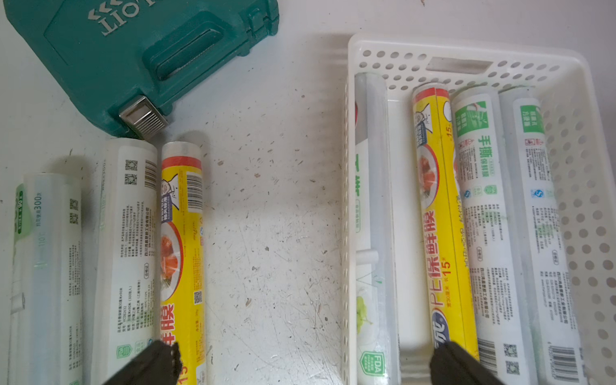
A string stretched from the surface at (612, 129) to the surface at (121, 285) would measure 606 millimetres.
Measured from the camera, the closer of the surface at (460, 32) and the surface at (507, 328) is the surface at (507, 328).
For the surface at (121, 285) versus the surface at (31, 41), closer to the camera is the surface at (121, 285).
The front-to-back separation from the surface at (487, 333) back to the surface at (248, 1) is 45 millimetres.
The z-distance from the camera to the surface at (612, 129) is 367 millimetres.
